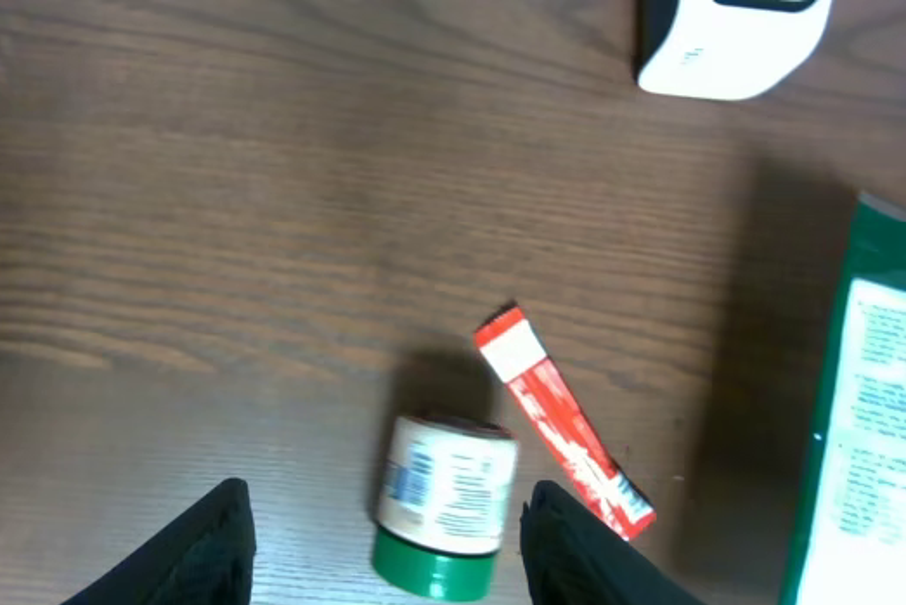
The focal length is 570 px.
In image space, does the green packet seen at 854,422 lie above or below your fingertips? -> Above.
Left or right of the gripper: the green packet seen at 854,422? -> Right.
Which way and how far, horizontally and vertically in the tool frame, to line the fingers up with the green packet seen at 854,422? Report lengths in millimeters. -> Right by 221 millimeters / down by 88 millimeters.
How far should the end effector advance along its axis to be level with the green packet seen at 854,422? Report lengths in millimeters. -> 141 millimeters.
